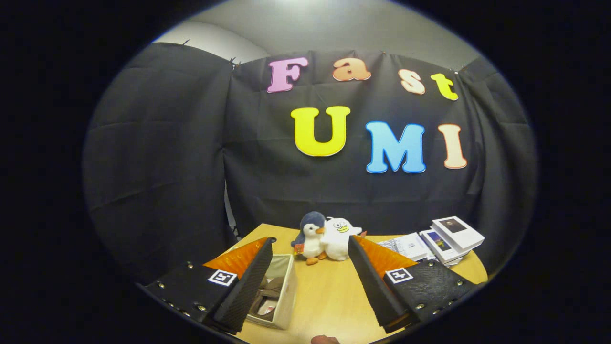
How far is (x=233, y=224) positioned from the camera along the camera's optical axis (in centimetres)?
87.4

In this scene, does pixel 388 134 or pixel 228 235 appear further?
pixel 228 235

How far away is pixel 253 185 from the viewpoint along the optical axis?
2.671 feet

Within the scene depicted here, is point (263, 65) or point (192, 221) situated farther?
point (263, 65)

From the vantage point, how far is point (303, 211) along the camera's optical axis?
79.7 cm

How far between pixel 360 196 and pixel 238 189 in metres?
0.670

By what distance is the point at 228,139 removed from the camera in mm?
767

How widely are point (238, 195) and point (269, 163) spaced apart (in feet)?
0.994

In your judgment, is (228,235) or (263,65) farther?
(228,235)

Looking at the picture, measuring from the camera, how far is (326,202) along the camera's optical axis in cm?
76.9

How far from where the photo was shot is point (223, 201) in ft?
2.624

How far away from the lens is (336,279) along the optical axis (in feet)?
1.320

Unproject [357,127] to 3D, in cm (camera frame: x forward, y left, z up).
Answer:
(68.5, -23.0, 25.4)

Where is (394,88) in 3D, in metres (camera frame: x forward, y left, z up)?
(0.606, -0.457, 0.532)

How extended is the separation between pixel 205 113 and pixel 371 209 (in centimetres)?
103.2

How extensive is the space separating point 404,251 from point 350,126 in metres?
0.663

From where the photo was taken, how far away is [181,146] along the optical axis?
1.669 ft
